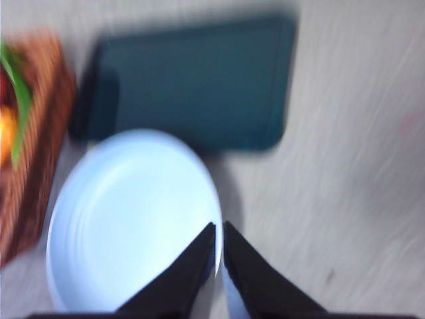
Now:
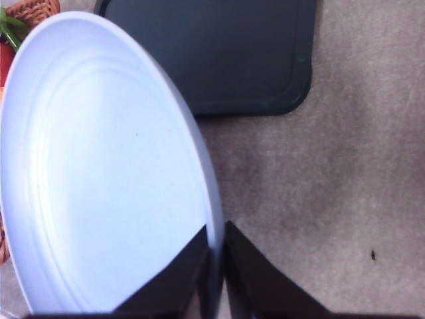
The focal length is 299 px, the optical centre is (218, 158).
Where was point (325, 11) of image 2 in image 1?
[298, 71]
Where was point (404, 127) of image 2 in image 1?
[356, 173]
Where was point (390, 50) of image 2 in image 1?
[348, 110]
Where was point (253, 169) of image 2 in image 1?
[234, 199]
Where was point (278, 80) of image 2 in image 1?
[258, 124]
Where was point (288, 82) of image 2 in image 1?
[266, 128]
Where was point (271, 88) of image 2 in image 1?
[252, 130]
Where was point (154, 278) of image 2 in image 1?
on the gripper
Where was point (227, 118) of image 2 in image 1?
[213, 153]
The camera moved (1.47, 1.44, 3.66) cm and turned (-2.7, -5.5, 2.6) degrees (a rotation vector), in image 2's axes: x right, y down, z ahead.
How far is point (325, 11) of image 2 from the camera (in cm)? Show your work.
Same point in image 1: (298, 71)
Lens distortion: small
Without the rotation = (298, 71) rotated by (2.7, 5.5, -2.6) degrees = (327, 48)
Shift in y = 48 - 11 = 37 px
Pixels from centre = 48 - 158 = -110 px
Depth = (focal length · move down - pixels from centre · move ahead) / shift = (299 · 1.44 - (-110) · 3.66) / 37 = (430.56 - (-402.6)) / 37 = 833.16 / 37 = 22.5 cm
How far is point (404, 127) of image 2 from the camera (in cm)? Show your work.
Same point in image 1: (356, 173)
Lens distortion: small
Without the rotation = (356, 173) rotated by (2.7, 5.5, -2.6) degrees = (393, 152)
Shift in y = 152 - 127 = 25 px
Pixels from centre = 152 - 158 = -6 px
Depth = (focal length · move down - pixels from centre · move ahead) / shift = (299 · 1.44 - (-6) · 3.66) / 25 = (430.56 - (-21.96)) / 25 = 452.52 / 25 = 18.1 cm
